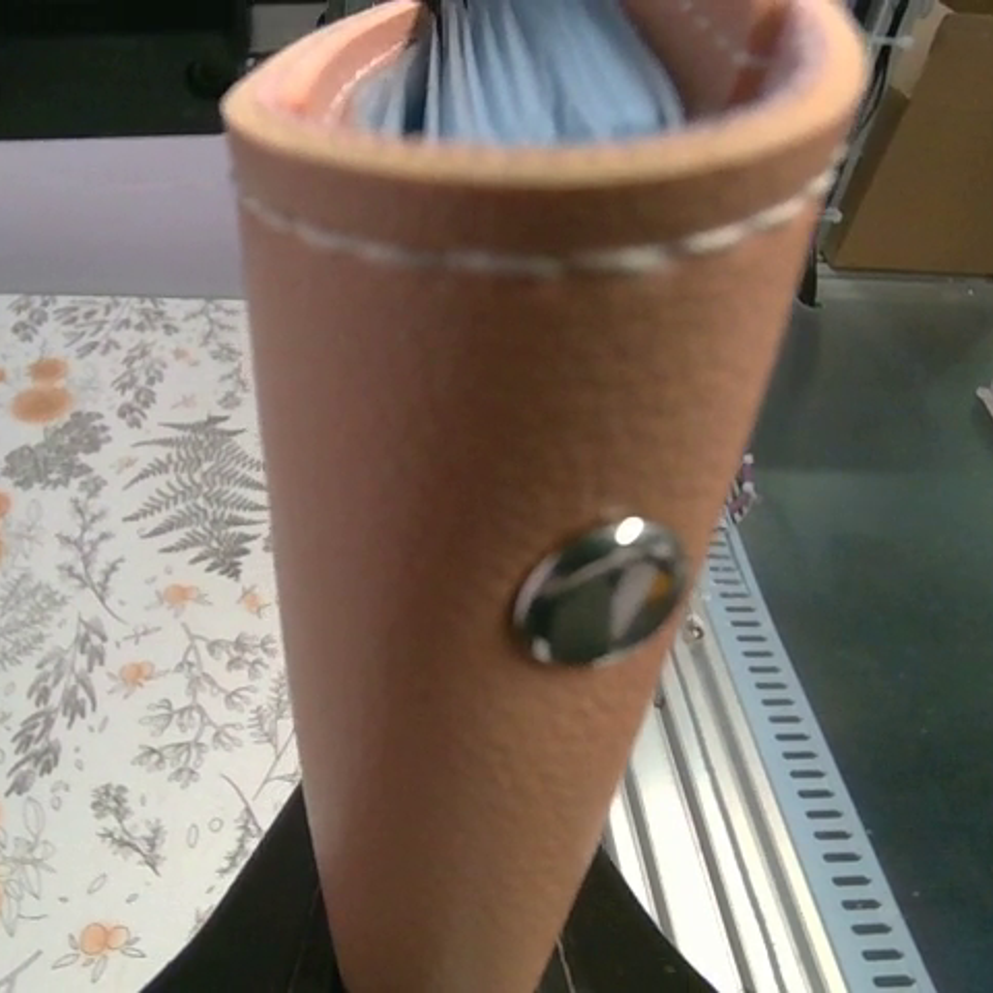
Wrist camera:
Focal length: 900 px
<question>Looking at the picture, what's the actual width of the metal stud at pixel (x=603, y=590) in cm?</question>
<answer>Approximately 1.0 centimeters.</answer>
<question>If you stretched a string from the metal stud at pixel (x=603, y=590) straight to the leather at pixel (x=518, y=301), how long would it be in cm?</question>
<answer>Approximately 1.8 centimeters.</answer>
